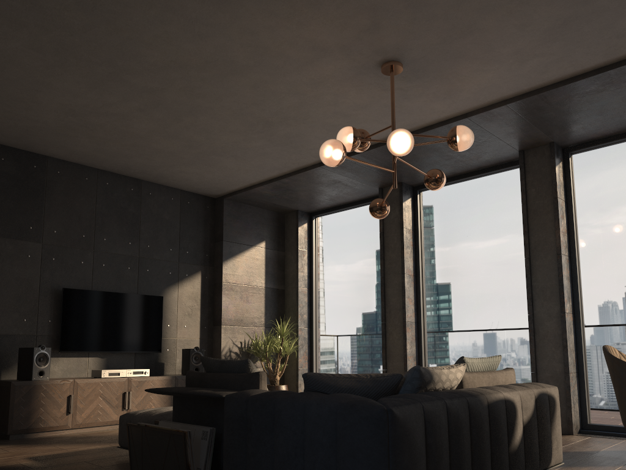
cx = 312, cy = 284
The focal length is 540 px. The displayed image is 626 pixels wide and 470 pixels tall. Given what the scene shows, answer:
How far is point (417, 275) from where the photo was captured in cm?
701

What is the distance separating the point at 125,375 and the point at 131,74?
3265 mm

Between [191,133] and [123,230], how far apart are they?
186cm

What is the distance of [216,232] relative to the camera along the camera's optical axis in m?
7.74

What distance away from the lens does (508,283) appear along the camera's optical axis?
20.3 feet

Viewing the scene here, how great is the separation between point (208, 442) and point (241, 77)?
292 centimetres

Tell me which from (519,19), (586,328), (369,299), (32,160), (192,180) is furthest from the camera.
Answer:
(369,299)

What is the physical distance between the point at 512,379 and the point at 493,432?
97cm

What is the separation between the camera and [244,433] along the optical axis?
9.25 feet

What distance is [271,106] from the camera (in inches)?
196

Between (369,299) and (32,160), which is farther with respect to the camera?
(369,299)

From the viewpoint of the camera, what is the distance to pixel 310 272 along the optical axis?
8.36 metres

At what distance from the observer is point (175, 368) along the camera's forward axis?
710 centimetres

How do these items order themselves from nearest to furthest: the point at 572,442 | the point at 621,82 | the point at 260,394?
the point at 260,394, the point at 621,82, the point at 572,442

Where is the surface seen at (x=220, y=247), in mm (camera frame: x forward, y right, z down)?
(7641, -1311, -523)

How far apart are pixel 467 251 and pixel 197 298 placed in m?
3.64

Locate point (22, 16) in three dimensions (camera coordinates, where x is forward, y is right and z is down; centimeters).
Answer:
(364, -196, -180)

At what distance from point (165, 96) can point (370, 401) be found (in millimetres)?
3590

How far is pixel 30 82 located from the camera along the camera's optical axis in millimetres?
4518

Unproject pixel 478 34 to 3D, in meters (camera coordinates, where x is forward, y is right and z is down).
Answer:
(3.87, 1.18, -1.79)

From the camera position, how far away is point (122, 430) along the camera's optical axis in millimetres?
4216

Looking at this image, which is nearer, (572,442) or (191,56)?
(191,56)

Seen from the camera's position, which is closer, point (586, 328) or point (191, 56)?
point (191, 56)
